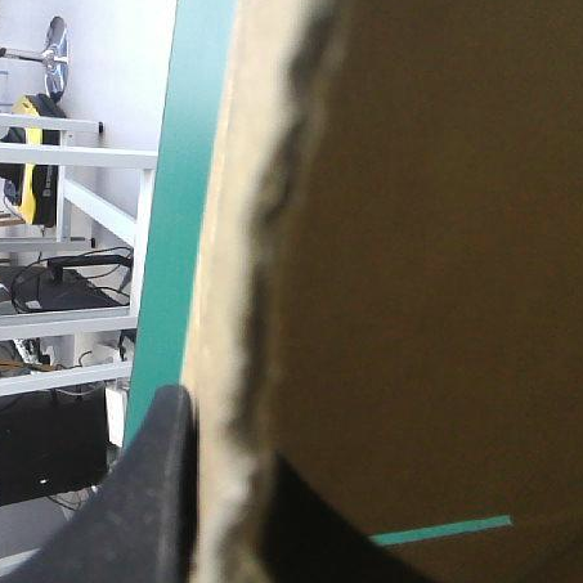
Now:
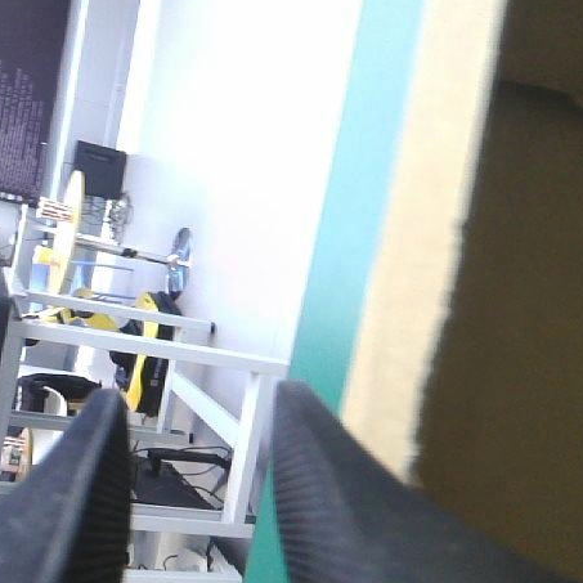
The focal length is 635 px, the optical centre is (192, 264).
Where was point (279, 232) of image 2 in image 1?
[159, 8]
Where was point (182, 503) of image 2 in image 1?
[89, 305]
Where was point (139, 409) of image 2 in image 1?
[36, 222]
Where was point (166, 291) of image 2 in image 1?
[46, 93]
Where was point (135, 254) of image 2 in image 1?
[4, 52]
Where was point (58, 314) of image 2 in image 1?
out of view
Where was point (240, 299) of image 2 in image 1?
[125, 92]
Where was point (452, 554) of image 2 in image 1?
on the gripper
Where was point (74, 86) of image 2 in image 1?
out of view
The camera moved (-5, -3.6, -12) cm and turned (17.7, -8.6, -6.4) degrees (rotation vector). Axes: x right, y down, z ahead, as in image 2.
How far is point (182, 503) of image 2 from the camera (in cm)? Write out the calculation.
Same point in image 1: (89, 305)
Lens distortion: small
Without the rotation = (89, 305) rotated by (-17.7, 8.6, 6.4) degrees = (166, 503)
Disparity in x = 166 - 182 = -16 px
Pixels from centre = 166 - 192 = -26 px
Depth = (focal length · move right - pixels from centre · move ahead) / disparity = (635 · (-5) - (-26) · (-12)) / (-16) = (-3175 - 312) / (-16) = -3487 / (-16) = 217.9 cm
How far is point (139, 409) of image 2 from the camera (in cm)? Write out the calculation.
Same point in image 1: (36, 222)
Lens distortion: small
Without the rotation = (36, 222) rotated by (-17.7, 8.6, 6.4) degrees = (127, 408)
Disparity in x = 127 - 139 = -12 px
Pixels from centre = 127 - 192 = -65 px
Depth = (focal length · move right - pixels from centre · move ahead) / disparity = (635 · (-5) - (-65) · (-12)) / (-12) = (-3175 - 780) / (-12) = -3955 / (-12) = 329.6 cm
